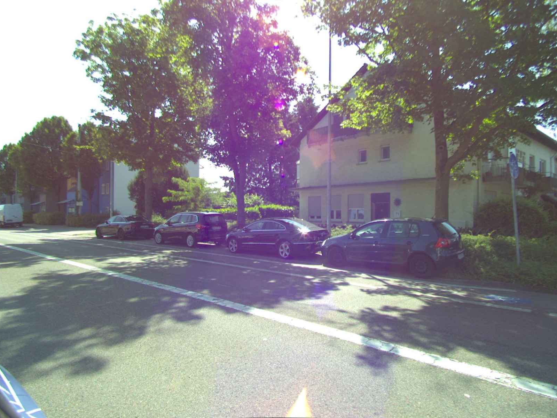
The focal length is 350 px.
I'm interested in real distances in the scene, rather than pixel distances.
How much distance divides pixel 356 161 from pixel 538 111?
12.9 m

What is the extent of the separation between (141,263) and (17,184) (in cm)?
6100

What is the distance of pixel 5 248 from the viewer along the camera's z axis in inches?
566

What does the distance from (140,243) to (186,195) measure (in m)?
9.61

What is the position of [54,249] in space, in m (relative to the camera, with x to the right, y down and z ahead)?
(-9.14, 1.61, 14.26)

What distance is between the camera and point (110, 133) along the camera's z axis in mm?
22771

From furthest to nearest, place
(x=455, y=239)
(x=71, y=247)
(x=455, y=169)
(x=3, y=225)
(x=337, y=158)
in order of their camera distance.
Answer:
(x=3, y=225) > (x=337, y=158) > (x=71, y=247) > (x=455, y=169) > (x=455, y=239)

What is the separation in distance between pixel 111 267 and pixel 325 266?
6.17 meters

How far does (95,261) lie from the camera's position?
1048 cm

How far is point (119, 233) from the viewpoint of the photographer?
66.7 feet

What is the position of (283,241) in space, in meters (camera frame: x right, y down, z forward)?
(0.18, 1.11, 12.33)

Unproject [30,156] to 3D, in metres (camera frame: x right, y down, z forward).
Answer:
(-29.54, -6.06, 41.51)

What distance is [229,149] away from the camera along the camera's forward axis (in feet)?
55.5

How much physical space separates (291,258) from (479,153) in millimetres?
7335

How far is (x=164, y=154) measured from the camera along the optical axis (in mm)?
24605

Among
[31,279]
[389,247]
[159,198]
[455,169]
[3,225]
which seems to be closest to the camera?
[31,279]

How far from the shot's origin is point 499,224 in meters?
13.3

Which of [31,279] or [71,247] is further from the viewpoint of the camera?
[71,247]

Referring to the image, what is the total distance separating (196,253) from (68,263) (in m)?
4.85

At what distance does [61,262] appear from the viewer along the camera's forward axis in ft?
33.4

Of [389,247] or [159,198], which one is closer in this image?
[389,247]

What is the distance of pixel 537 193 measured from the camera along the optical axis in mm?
19930

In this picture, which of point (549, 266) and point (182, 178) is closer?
point (549, 266)
